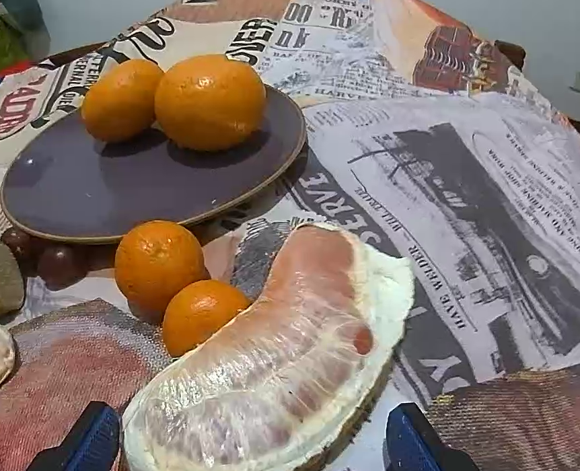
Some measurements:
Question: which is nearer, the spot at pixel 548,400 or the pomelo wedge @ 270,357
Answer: pomelo wedge @ 270,357

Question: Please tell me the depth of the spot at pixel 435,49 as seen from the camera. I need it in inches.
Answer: 17.3

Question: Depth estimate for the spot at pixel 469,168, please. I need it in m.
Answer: 0.251

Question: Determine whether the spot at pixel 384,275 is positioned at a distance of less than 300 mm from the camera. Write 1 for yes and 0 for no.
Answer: 1

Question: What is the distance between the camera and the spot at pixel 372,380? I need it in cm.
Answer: 12.5

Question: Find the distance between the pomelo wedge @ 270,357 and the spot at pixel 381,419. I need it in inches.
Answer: 1.8

